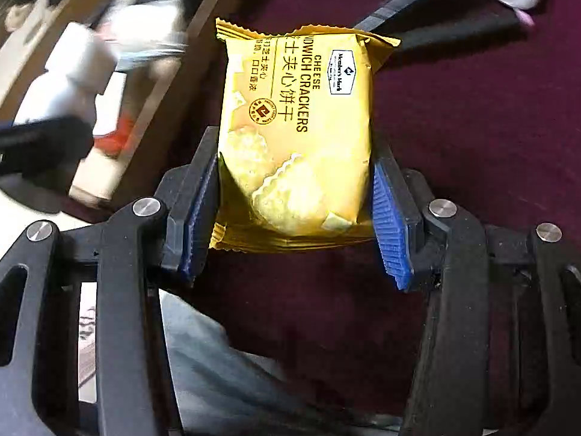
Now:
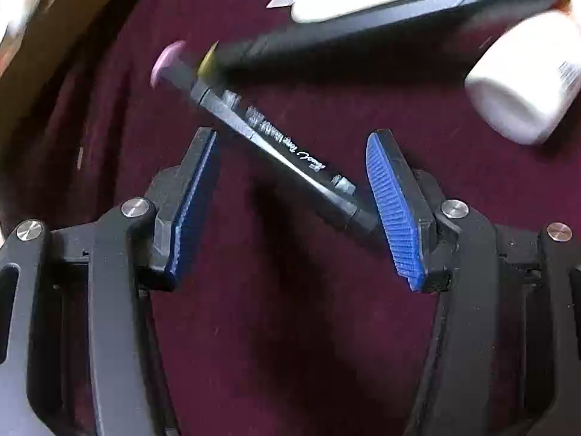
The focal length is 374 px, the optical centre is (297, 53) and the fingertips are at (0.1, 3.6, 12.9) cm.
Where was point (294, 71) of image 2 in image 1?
[407, 19]
